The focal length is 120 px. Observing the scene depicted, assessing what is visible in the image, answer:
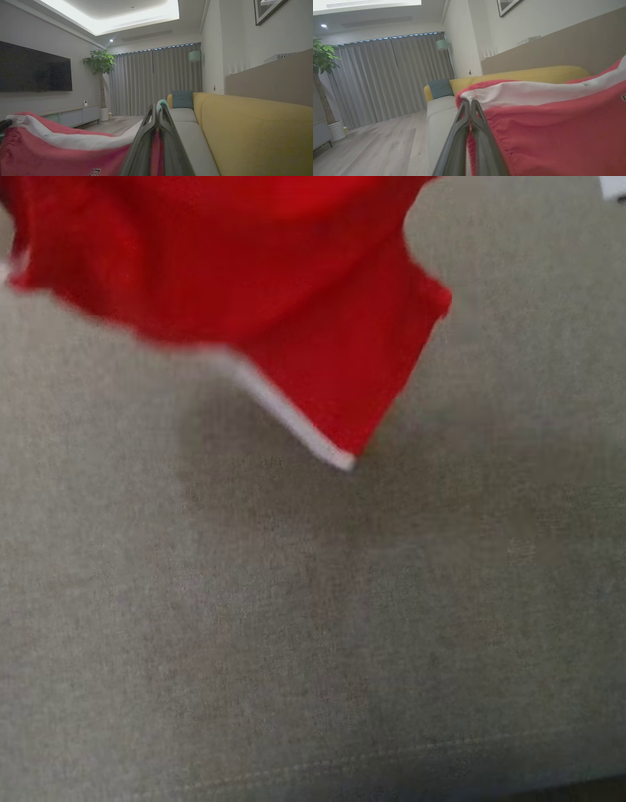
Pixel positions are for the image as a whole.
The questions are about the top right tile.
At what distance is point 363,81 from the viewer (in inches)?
114.43

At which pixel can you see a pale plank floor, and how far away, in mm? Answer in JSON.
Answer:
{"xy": [374, 144], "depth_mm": 1753}

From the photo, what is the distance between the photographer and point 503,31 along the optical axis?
1.577 meters

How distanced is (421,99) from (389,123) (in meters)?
0.975

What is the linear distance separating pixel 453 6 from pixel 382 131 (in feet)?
9.218

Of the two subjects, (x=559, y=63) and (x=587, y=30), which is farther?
(x=559, y=63)

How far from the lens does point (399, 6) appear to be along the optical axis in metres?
2.446

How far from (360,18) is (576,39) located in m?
3.759

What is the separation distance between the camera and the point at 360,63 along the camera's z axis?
285.5 centimetres

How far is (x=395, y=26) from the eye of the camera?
3.050 meters

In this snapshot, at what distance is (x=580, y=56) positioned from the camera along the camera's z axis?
63.5cm

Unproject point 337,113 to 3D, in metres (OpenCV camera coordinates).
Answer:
(-3.098, 0.472, 2.649)

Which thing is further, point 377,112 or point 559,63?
point 377,112

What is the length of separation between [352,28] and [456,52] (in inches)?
101.50

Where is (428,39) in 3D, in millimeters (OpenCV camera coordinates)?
(-1180, -1545, 3388)

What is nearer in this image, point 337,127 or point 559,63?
point 559,63

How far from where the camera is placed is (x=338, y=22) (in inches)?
93.76

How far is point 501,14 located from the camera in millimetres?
1469
